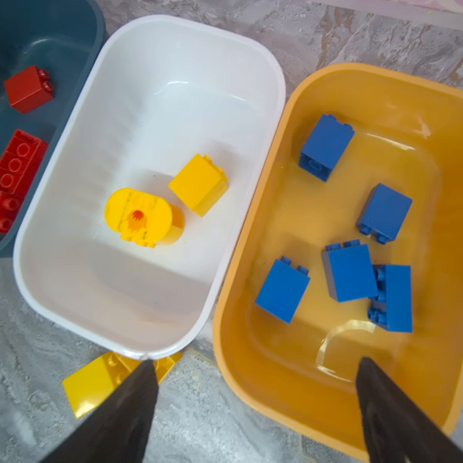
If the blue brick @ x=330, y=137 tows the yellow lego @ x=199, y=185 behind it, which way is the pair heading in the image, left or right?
right
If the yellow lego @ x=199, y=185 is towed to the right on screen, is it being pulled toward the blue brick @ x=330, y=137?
yes
